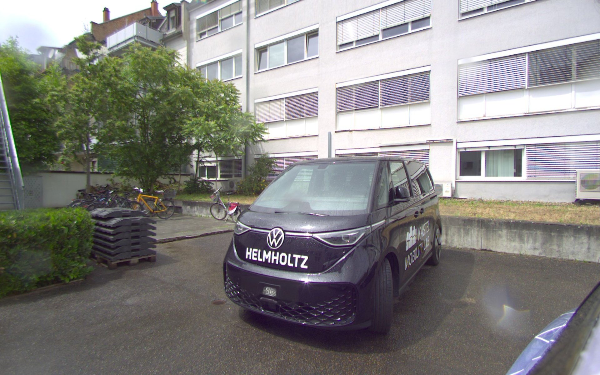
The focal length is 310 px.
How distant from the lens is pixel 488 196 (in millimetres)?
11306

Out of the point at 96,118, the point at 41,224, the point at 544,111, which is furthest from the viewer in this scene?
the point at 96,118

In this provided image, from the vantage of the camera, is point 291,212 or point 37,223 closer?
point 291,212

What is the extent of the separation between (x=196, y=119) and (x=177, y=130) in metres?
2.26

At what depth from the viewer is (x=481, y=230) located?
22.1 ft

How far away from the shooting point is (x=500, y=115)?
437 inches

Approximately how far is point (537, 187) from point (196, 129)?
12.5 meters

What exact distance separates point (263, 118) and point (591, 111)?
13.6 m

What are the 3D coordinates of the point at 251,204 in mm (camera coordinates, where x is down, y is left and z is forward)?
(276, 615, 4253)

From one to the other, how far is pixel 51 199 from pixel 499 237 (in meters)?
18.3

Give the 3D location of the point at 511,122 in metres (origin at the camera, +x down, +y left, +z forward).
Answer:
(-2.07, -7.58, 10.91)

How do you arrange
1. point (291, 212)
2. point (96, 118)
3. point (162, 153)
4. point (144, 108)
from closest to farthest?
1. point (291, 212)
2. point (96, 118)
3. point (144, 108)
4. point (162, 153)

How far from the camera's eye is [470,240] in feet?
22.5

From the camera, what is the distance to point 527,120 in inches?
419

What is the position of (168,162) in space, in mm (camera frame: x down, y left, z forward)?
(-1047, 6571, 15982)

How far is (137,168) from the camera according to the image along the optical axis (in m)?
14.6

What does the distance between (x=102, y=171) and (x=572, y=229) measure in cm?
1706

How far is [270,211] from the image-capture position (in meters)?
3.67

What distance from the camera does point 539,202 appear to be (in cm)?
957

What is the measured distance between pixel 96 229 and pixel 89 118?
783 centimetres

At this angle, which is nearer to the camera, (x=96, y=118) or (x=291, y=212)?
(x=291, y=212)

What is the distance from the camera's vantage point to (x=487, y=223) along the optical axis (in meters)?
6.68

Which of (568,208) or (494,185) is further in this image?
(494,185)
